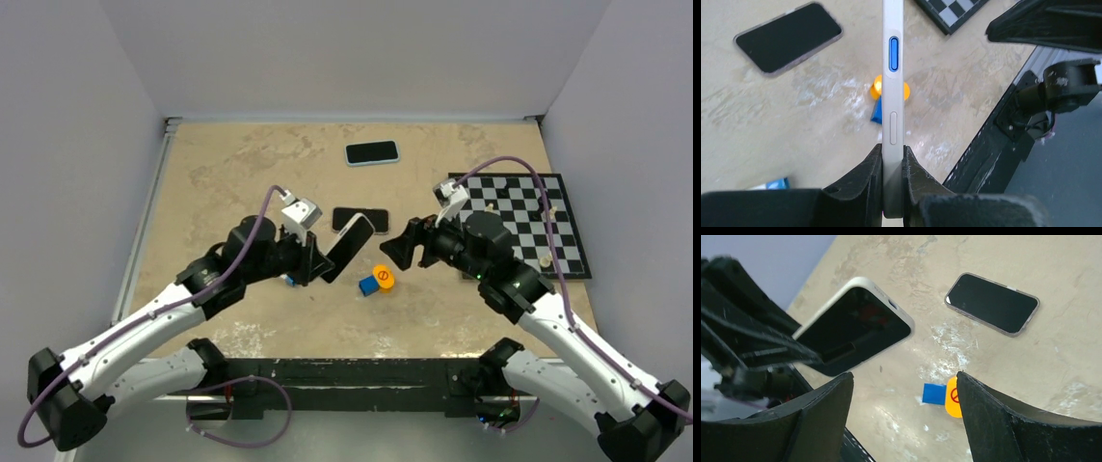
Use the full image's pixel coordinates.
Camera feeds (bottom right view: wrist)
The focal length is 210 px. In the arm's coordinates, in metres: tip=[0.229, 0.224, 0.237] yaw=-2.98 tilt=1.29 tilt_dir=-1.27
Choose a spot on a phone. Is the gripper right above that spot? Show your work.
Phone: at (855, 327)
Where the gripper would land: (965, 420)
Error right in the picture ≈ -0.053 m
Error up in the picture ≈ 0.066 m
Picture right, in the arm's axes = (cos(yaw), sin(yaw)) = (cos(-2.98), sin(-2.98)) = (-0.987, -0.161)
Picture up, in the arm's axes = (-sin(yaw), cos(yaw)) = (0.161, -0.987)
Move = error right × picture right + error up × picture up = -0.053 × (-0.987, -0.161) + 0.066 × (0.161, -0.987) = (0.063, -0.057) m
Goal = tip + move = (0.229, 0.224) + (0.063, -0.057) = (0.292, 0.167) m
Distance to move = √(0.063² + (-0.057)²) = 0.085 m
Lined up (within 0.02 m)? 0.085 ≥ 0.02, so no
